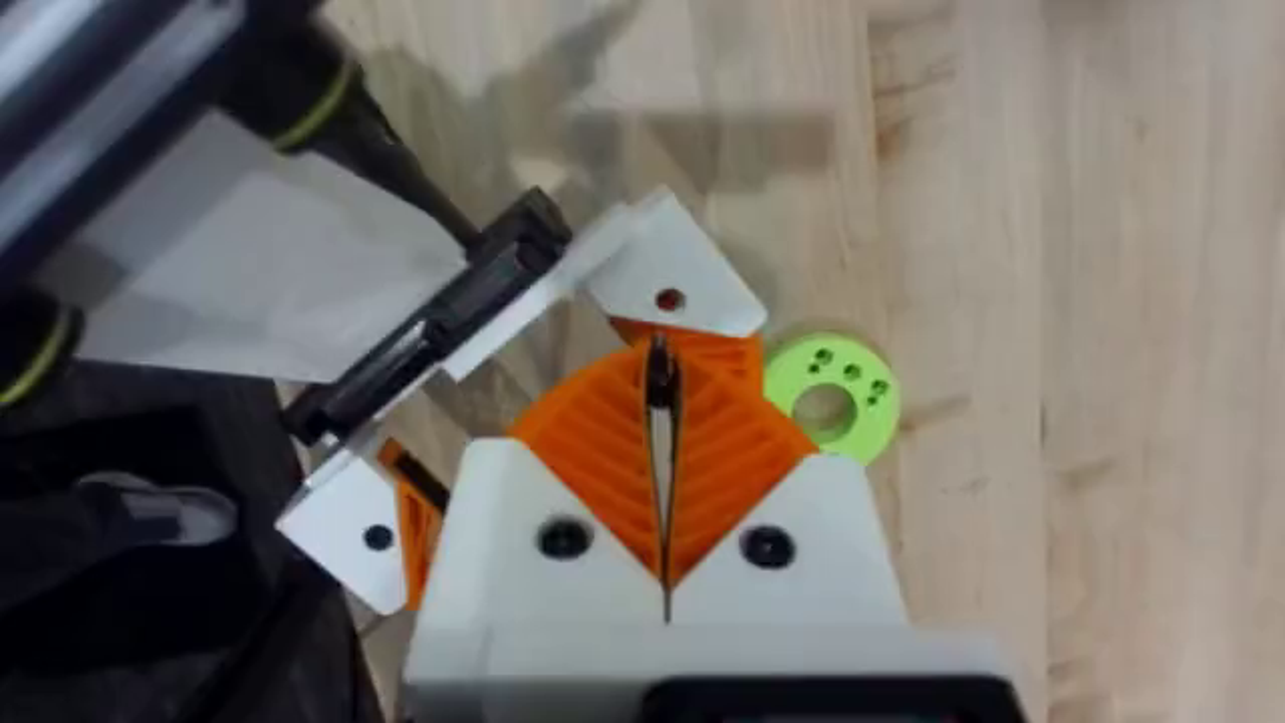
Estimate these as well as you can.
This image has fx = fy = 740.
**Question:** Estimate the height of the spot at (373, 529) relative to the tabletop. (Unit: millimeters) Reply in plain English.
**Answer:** It's 184 mm up.

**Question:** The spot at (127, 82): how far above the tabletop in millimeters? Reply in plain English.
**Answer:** It's 310 mm up.

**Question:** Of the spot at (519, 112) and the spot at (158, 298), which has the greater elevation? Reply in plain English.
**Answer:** It's the spot at (158, 298).

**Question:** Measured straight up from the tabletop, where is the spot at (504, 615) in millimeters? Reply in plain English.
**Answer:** It's 324 mm up.

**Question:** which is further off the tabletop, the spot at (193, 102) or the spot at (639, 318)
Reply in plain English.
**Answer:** It's the spot at (193, 102).

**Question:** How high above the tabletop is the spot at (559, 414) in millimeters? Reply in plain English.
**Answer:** Its height is 278 mm.

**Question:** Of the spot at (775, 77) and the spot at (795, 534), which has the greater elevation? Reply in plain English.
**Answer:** The spot at (795, 534) is higher.

